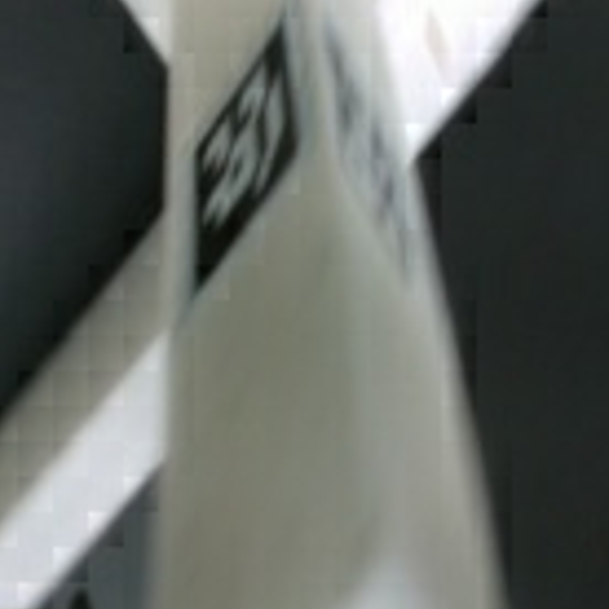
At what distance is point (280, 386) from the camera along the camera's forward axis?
3.44 inches

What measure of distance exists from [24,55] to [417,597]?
0.483ft

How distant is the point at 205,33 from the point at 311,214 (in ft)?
0.162

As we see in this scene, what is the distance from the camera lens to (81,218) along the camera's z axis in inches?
7.98

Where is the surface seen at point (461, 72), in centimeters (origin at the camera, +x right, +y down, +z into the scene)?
(3.7, -3.1, 16.1)

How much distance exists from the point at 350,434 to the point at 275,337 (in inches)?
0.68

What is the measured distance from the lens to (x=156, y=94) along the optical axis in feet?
0.620

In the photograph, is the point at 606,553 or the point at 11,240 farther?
the point at 606,553

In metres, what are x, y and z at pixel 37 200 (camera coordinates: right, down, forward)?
(-0.074, -0.016, 0.200)

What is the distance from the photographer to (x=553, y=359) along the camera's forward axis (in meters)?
0.243

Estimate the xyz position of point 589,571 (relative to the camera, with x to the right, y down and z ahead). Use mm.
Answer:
(123, 65, 296)

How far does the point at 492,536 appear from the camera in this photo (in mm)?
280

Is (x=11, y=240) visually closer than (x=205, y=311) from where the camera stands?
No

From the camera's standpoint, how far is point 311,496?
0.078 meters

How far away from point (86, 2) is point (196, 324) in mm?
94

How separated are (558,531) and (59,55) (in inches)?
8.41

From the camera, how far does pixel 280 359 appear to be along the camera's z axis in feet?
0.292

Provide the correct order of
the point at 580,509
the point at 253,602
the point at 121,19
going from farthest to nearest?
1. the point at 580,509
2. the point at 121,19
3. the point at 253,602

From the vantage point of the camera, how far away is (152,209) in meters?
0.203

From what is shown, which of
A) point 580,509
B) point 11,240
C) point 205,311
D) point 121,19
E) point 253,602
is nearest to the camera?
point 253,602

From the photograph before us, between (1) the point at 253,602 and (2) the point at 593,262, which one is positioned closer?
(1) the point at 253,602

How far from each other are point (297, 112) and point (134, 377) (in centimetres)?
9.9

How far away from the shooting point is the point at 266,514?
0.082 m
